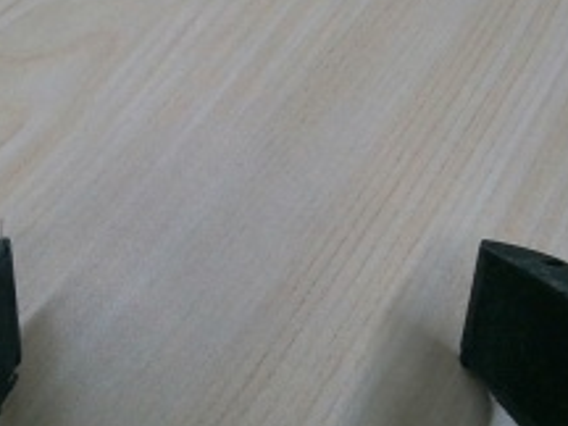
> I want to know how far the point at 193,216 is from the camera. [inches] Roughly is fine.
5 in.
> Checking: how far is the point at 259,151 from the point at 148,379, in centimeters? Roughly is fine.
5 cm.
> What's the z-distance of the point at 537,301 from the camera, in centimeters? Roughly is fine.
8 cm.
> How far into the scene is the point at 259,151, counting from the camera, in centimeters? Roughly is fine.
13 cm.
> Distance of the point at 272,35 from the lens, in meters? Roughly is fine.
0.14 m.
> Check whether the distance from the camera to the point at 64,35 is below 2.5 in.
No.
